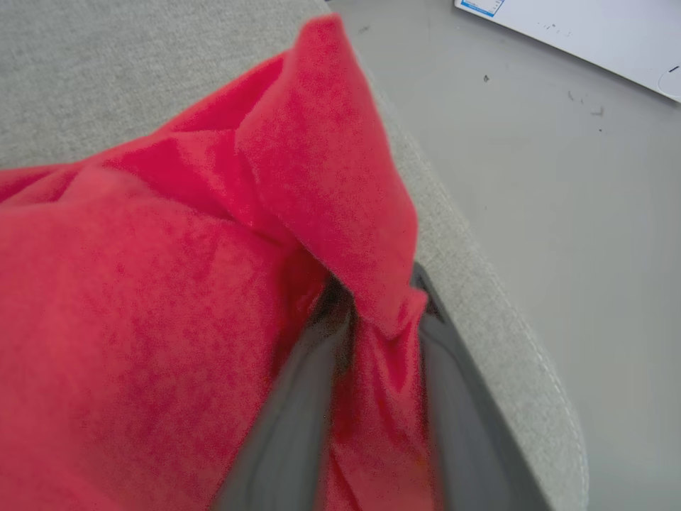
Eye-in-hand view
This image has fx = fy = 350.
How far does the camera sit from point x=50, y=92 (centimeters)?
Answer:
13.0 centimeters
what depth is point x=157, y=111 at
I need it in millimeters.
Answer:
136 millimeters
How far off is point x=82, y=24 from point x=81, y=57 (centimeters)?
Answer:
1.7 centimeters
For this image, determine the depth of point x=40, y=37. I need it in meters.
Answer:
0.135 meters
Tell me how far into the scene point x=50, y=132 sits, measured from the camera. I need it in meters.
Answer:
0.126 meters
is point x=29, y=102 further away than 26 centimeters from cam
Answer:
no
